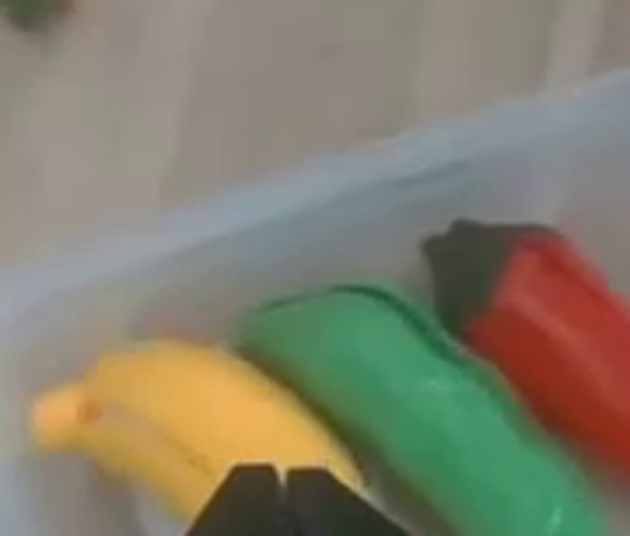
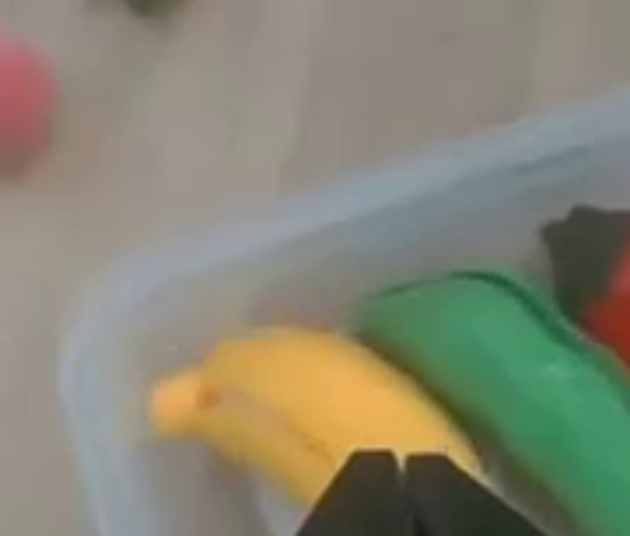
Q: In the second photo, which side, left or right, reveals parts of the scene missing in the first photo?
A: Left.
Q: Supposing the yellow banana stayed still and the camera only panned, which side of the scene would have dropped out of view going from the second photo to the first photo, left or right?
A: Left.
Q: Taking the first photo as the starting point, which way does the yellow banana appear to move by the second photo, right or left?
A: Right.
